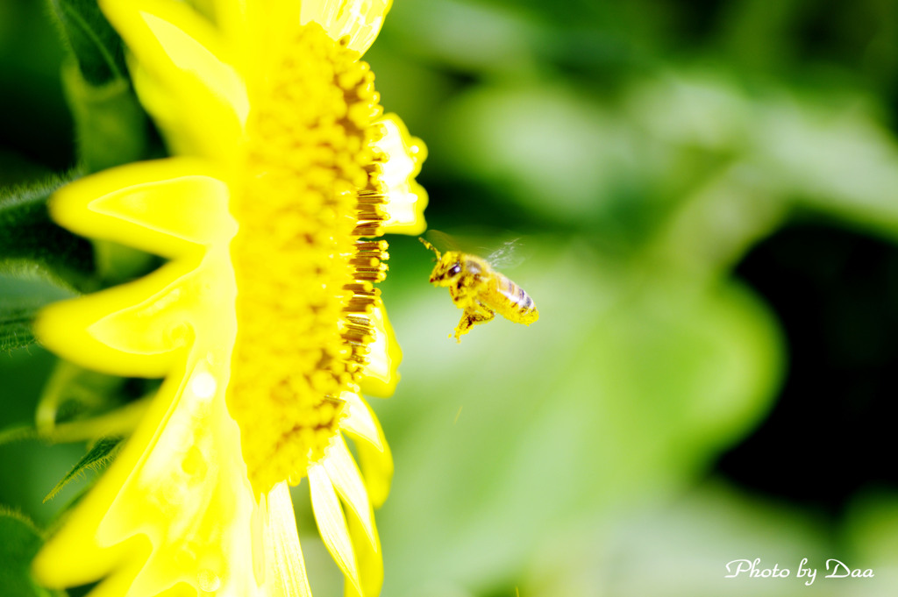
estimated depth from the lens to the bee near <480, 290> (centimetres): 17
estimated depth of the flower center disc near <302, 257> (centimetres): 14
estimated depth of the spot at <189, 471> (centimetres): 12
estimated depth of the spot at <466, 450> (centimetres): 23
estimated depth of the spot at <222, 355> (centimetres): 13
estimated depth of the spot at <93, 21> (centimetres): 13
